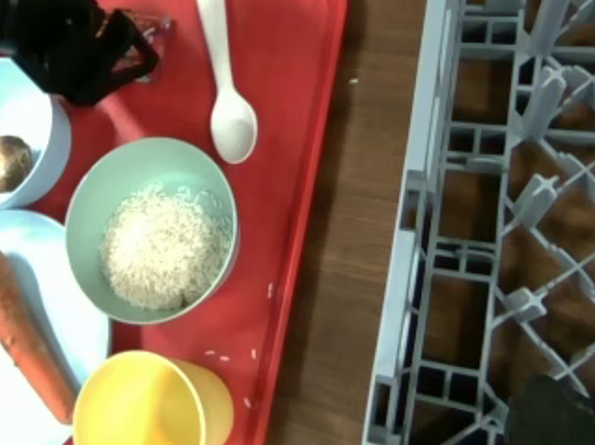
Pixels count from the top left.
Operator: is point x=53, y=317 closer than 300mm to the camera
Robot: no
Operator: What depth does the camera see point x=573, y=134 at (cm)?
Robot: 36
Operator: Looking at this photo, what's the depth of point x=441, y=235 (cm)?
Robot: 38
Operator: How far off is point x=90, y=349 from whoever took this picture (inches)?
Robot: 16
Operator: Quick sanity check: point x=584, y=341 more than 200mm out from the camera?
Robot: yes
